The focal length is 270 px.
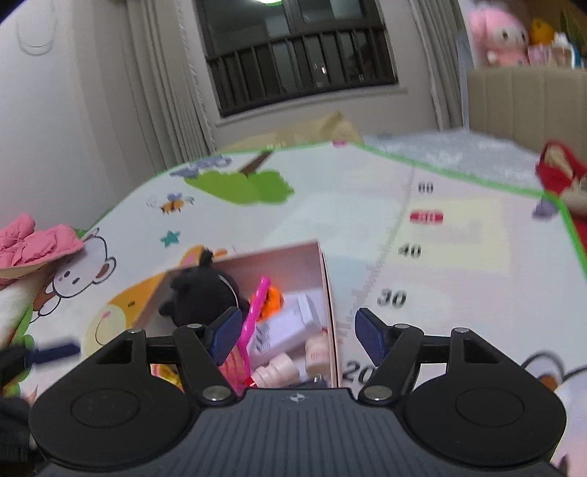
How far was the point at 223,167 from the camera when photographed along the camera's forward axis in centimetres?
68.0

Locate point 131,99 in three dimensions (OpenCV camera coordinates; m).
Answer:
(-1.241, -1.106, 1.545)

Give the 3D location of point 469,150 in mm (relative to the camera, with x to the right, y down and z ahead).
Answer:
(559, -315, 720)

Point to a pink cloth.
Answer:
(33, 242)

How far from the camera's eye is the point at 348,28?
1.520m

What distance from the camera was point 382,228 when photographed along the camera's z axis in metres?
0.412

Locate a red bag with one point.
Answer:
(558,173)

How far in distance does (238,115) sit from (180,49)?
71.7cm

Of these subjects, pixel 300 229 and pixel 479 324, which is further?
pixel 300 229

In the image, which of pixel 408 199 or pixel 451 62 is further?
pixel 451 62

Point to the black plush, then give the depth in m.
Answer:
(202, 294), 0.245 m

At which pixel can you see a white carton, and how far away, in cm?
(294,323), 21.5 cm

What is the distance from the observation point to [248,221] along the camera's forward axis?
528 millimetres

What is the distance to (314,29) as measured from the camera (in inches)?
60.92

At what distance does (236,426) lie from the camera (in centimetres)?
4.6

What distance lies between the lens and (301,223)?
481 mm

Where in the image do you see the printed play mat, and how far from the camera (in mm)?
(330, 213), 486 mm

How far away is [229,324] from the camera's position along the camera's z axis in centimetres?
10.7

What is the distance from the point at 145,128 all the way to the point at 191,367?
220.3 centimetres

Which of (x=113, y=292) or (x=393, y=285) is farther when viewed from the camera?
(x=113, y=292)

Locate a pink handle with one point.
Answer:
(253, 316)

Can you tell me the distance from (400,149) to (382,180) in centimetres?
40.5

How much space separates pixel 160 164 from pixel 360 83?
163.0 cm
